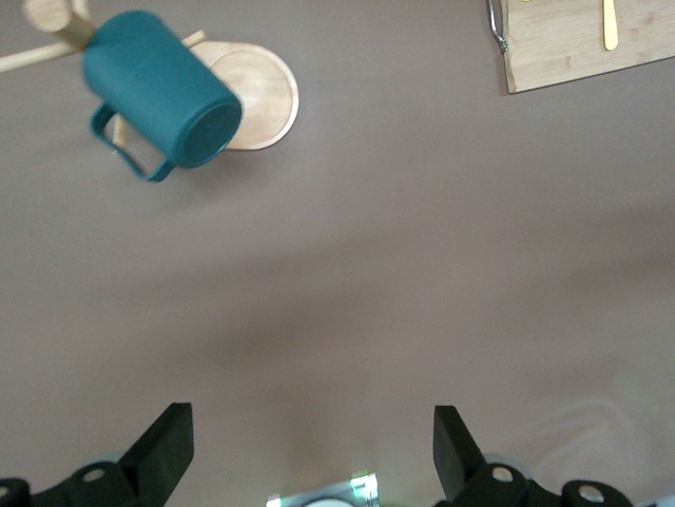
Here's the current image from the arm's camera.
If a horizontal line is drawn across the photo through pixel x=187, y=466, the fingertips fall above it.
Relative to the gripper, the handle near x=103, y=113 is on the left.
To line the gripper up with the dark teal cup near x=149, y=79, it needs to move 131 mm to the left.
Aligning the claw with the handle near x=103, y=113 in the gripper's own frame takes 187 mm to the left and 167 mm up.
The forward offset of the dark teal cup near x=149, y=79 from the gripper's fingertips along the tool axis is 151 mm.
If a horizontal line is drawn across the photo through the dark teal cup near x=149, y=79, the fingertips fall below it.
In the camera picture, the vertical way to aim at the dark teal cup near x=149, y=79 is up.
